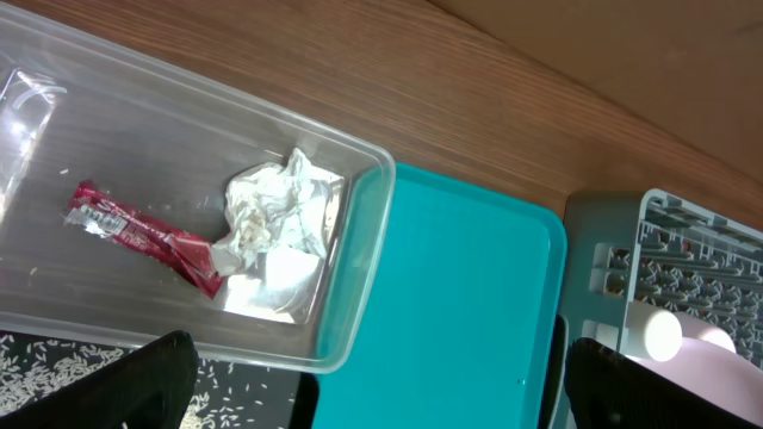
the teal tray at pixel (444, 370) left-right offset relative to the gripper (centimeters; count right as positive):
7.2
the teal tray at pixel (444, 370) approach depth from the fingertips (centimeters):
25.7
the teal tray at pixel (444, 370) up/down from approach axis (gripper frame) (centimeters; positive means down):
29.1
